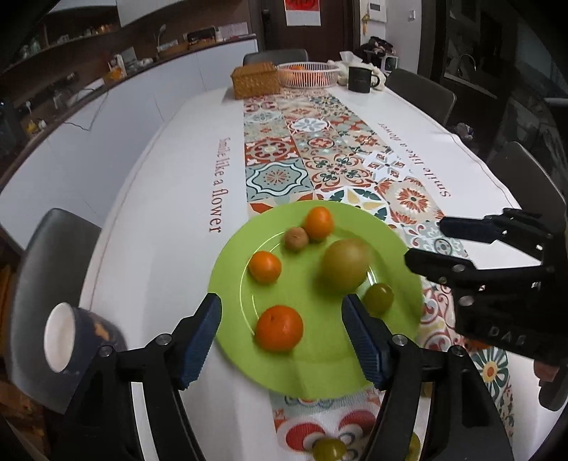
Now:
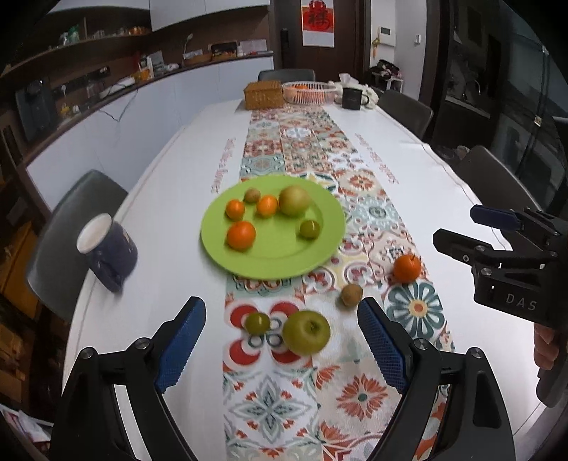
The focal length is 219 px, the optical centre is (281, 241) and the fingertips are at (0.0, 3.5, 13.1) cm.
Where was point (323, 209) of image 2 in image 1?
[387, 255]
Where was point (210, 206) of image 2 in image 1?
[219, 261]
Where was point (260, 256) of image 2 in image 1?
[317, 355]
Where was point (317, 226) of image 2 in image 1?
[388, 291]
